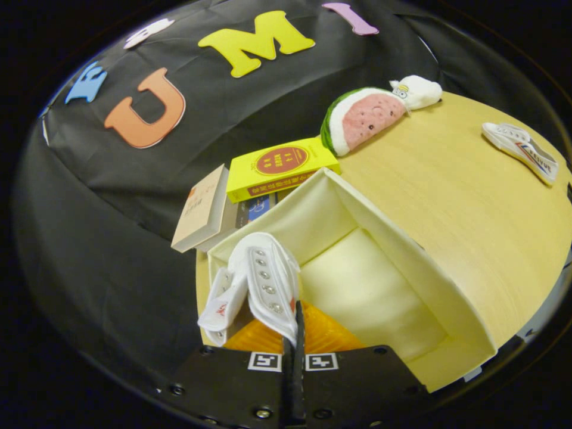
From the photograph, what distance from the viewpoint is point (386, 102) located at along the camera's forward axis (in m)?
0.370

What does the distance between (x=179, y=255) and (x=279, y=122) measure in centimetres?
79.9

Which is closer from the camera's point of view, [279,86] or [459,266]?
[459,266]

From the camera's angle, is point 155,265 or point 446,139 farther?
point 155,265

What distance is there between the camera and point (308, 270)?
0.307 m

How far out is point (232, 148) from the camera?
2.126 ft

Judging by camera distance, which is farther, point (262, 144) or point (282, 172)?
point (262, 144)

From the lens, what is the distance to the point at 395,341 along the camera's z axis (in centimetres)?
15.5

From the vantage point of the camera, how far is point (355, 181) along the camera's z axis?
1.293ft

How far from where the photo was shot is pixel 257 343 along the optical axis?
8.2 centimetres

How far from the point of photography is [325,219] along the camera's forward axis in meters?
0.261

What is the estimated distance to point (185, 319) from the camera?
2.064ft

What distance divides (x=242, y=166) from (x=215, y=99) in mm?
346

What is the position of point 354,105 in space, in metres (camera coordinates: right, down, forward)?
(0.161, -0.309, 0.372)

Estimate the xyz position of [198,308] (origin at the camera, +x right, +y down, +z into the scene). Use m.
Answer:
(-0.222, 0.264, 0.383)

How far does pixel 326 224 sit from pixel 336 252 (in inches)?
2.65

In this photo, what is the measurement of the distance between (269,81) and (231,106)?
167 mm

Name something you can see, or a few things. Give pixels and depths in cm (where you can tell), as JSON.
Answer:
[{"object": "open cream fabric storage box", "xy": [389, 262]}, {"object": "tabletop", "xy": [449, 179], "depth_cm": 25.6}]
